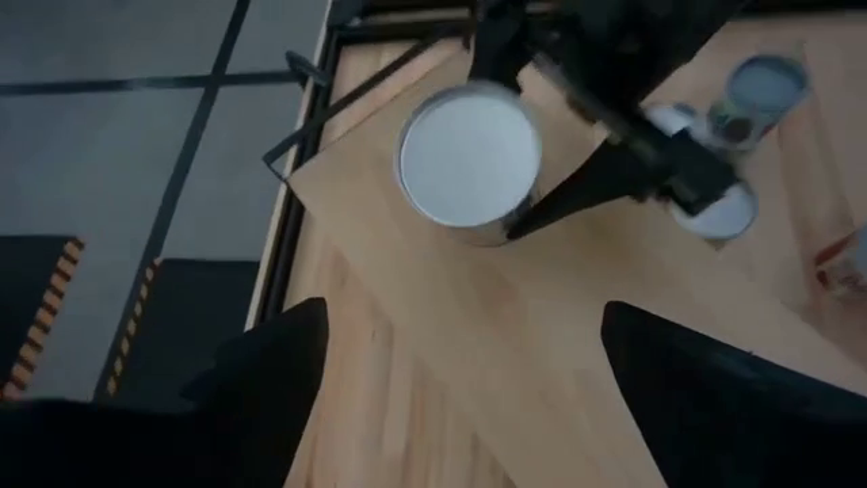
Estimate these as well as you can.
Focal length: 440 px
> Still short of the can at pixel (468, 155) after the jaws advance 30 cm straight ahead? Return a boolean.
false
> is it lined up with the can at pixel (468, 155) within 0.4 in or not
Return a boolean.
false
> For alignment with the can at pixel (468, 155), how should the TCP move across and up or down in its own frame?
0.4 cm right, 2.7 cm up
